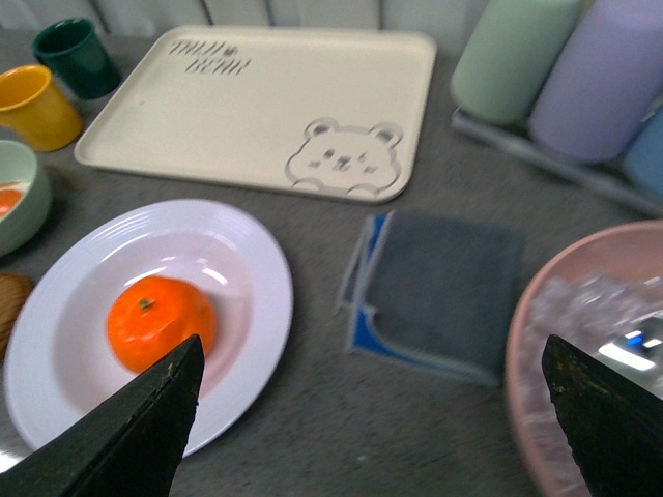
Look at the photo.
**How far laterally do the gripper fingers have to travel to be aligned with the plate @ [63, 368] (cm)?**
left: 20.9 cm

**How far should the hand move laterally to line up with the orange @ [160, 311] (cm)?**
left: 12.8 cm

**how far is the orange @ [160, 311] in front of gripper along the direction its pointing
(Unit: cm)**
about 15.1 cm

**Compute the distance along the gripper's forward axis from the finger tips to the plate @ [63, 368]. (Unit: cm)**
about 14.5 cm

